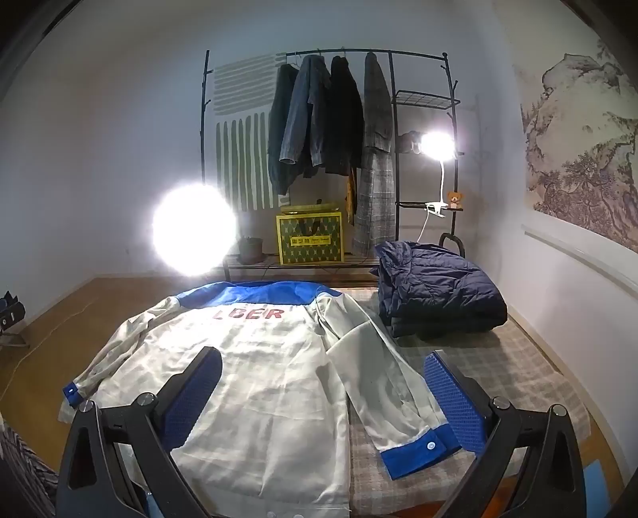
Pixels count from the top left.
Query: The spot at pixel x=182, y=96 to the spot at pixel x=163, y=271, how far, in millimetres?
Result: It's about 1522 millimetres.
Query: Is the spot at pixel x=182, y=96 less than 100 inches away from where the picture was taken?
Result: Yes.
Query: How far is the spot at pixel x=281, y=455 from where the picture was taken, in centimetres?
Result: Maybe 27.0 centimetres.
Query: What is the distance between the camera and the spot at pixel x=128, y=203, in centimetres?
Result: Roughly 169.2 centimetres.
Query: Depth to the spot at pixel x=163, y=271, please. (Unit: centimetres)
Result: Maybe 193.8 centimetres.
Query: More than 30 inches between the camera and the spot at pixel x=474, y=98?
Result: Yes.
